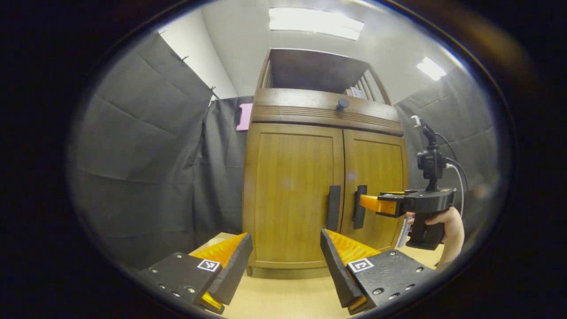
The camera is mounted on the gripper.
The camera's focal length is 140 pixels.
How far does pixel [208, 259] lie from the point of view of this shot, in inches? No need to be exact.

Estimated at 3 in.

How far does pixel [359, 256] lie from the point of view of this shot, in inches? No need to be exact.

Estimated at 3 in.

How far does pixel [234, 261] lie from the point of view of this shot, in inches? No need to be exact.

Estimated at 3 in.

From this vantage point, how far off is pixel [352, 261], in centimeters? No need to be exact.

It's about 7 cm away.

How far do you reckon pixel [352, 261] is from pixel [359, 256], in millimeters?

About 8 mm apart.

